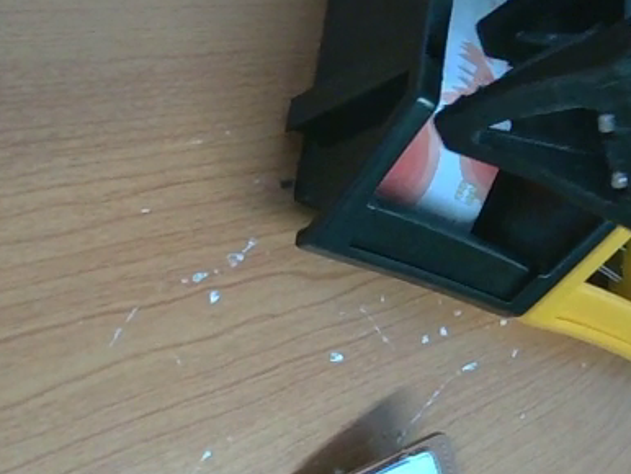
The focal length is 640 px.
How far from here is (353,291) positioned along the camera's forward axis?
0.268 metres

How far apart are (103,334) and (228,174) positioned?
0.075 m

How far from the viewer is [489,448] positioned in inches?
12.00

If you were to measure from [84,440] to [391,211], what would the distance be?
0.414 ft

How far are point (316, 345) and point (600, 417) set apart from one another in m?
0.211

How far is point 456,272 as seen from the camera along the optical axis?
254 millimetres

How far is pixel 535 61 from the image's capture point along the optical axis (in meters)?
0.187

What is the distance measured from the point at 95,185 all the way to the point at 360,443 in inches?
5.69

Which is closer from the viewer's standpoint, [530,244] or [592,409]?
[530,244]

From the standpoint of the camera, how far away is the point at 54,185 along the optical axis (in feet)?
0.661

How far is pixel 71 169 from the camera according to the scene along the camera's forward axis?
0.675 ft

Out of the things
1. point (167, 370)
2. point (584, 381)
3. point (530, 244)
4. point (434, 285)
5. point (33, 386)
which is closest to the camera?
point (33, 386)

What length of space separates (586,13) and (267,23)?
0.388 ft

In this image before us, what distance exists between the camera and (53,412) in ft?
0.624

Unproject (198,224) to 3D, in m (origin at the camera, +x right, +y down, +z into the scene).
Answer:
(-0.042, -0.004, 0.229)

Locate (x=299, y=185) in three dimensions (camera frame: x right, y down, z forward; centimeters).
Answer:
(-0.6, -1.9, 24.6)

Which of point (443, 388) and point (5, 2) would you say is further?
point (443, 388)

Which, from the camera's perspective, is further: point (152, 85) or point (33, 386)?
point (152, 85)

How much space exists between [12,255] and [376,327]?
0.481 feet

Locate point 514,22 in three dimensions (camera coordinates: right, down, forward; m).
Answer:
(0.072, -0.077, 0.237)

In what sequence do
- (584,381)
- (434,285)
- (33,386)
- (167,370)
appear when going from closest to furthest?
(33,386)
(167,370)
(434,285)
(584,381)

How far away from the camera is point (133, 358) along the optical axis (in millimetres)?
208

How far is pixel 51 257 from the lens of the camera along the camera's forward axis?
0.198 m
